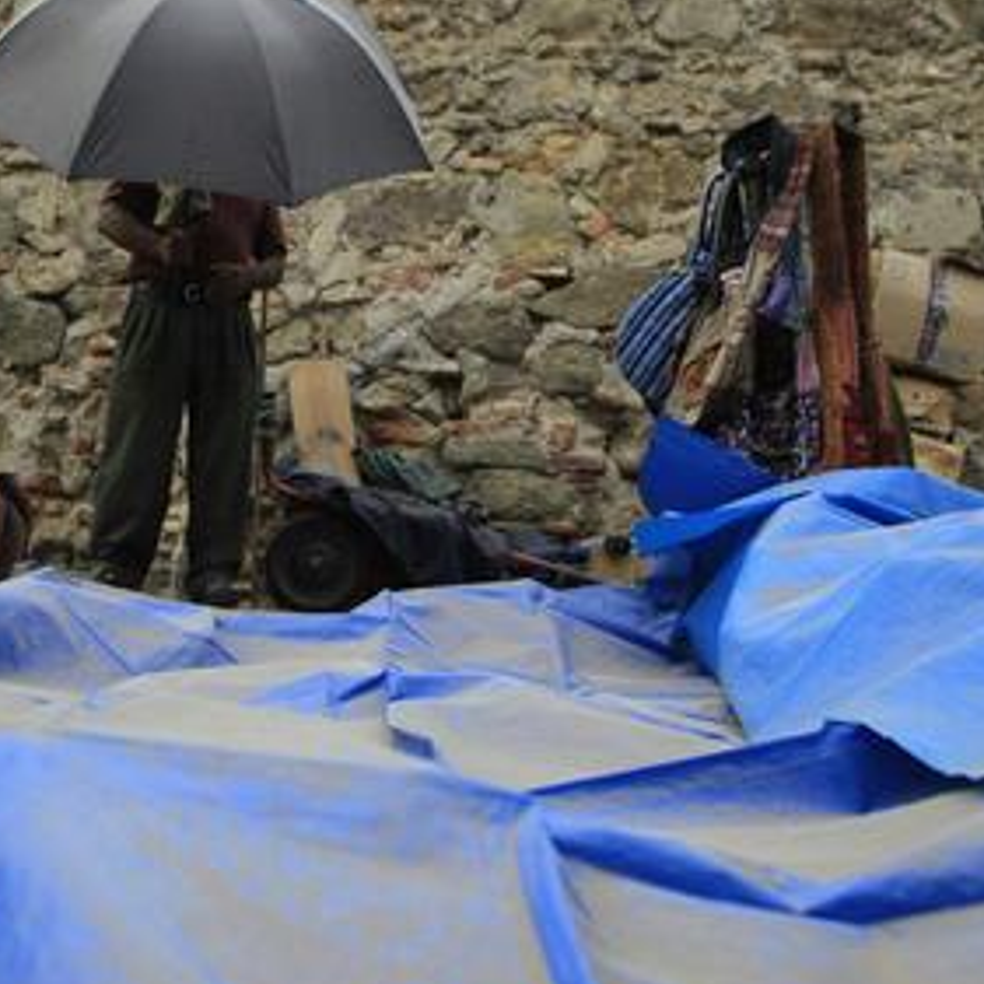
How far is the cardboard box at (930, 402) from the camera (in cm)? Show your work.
Opposite edges: (897, 397), (959, 397)
Actual size ~ 18.4 cm
Size in the image = 959 - 897 = 62 px
Focal length ~ 1550 px
Distance from the camera = focal length * actual size / size in the image = 1550 * 18.4 / 62 = 460.0 cm
